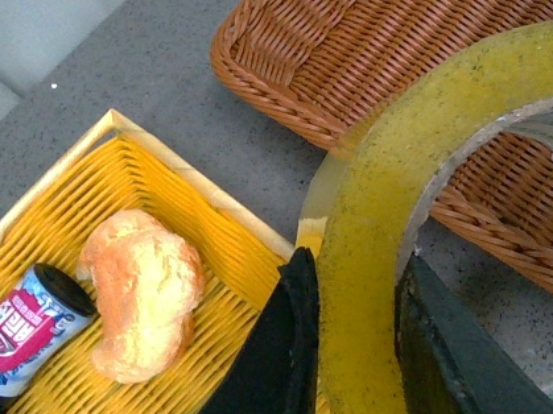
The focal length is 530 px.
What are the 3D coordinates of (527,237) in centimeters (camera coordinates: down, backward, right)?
(1.5, -24.4, 11.9)

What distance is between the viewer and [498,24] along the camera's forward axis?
0.346 metres

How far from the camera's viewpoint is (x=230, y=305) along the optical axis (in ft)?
1.065

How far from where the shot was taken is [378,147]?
9.4 centimetres

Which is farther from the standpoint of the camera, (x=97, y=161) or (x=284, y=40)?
(x=284, y=40)

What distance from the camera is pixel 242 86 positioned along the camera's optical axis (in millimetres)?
307

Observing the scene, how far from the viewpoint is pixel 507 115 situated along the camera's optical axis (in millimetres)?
94

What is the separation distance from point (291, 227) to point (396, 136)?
0.797 feet

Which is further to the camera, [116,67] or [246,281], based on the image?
[116,67]

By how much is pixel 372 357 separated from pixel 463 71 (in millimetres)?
55

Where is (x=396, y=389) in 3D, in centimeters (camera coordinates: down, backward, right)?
(3.3, -9.5, 2.2)

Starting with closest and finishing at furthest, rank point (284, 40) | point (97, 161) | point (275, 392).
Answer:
point (275, 392) → point (97, 161) → point (284, 40)

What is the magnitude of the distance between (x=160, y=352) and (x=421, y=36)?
0.867 ft

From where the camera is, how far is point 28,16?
0.403 metres

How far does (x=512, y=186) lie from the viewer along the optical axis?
0.301 meters

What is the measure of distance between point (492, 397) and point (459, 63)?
59 millimetres

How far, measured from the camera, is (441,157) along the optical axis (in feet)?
0.310

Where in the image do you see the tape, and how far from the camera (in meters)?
(463, 152), 0.095 meters
